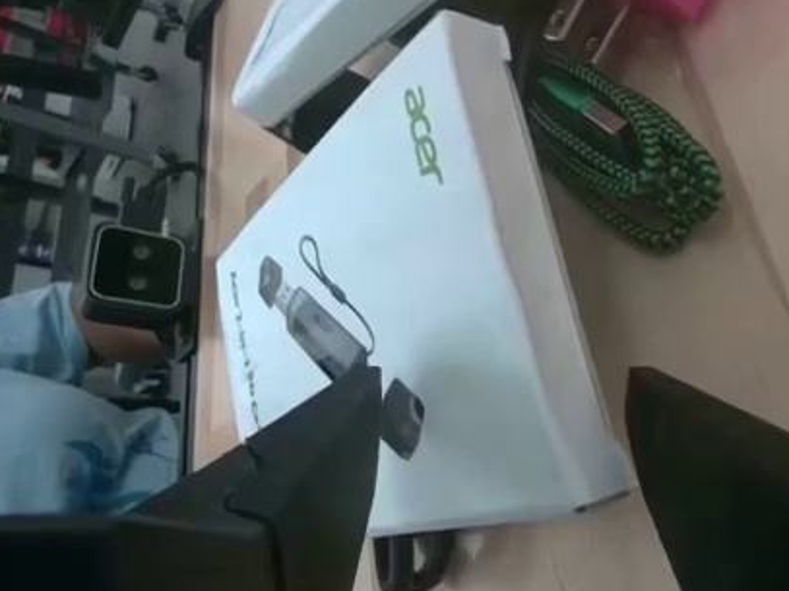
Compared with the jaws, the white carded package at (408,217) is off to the left.
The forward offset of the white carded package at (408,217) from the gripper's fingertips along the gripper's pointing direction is 1.4 centimeters.
